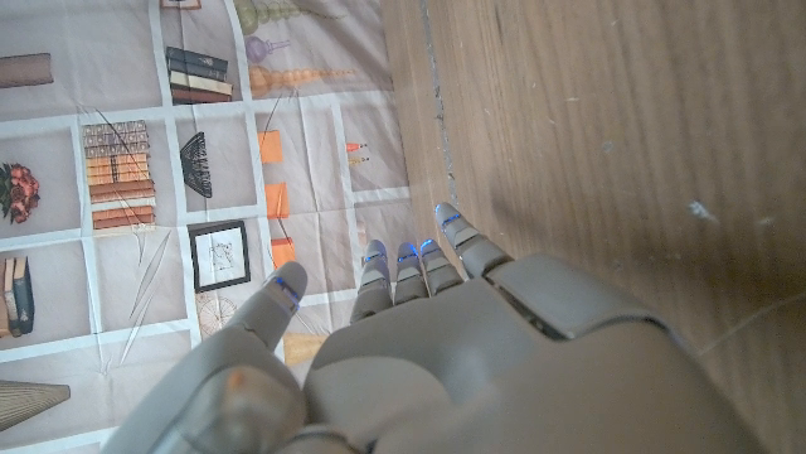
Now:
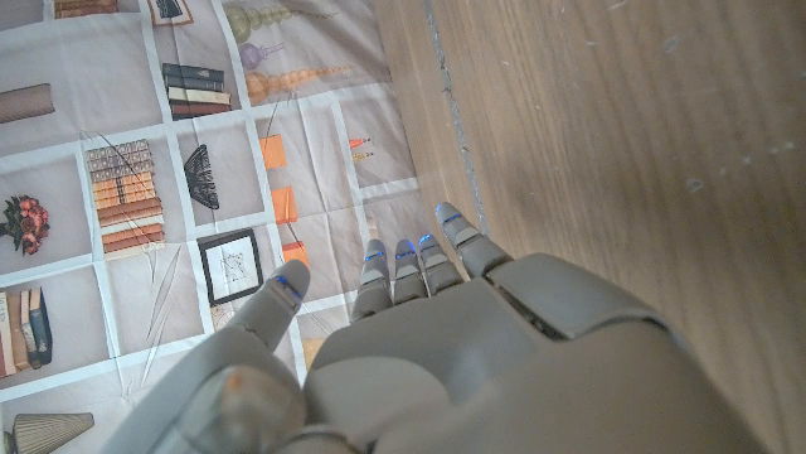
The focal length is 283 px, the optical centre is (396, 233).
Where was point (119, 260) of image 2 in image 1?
[107, 238]
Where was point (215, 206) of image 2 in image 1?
[209, 194]
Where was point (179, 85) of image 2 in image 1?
[181, 69]
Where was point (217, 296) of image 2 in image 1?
[203, 283]
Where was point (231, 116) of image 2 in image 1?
[231, 107]
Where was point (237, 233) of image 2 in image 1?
[228, 224]
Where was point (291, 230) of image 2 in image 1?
[281, 225]
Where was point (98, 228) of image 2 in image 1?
[89, 204]
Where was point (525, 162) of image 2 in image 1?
[498, 204]
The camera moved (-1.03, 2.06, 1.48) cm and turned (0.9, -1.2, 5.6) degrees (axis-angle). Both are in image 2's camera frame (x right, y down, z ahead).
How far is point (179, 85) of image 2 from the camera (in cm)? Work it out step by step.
Same point in image 1: (181, 69)
Lens distortion: small, but non-square pixels can throw off triangulation
Depth ~ 50.9 cm
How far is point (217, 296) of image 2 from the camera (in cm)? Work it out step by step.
Same point in image 1: (203, 283)
Lens distortion: small
With the camera's turn undone = (203, 283) rotated by (-0.9, 1.2, -5.6) degrees = (217, 305)
Parallax in y = 305 - 296 = 9 px, too small to triangulate
Depth ~ 48.9 cm
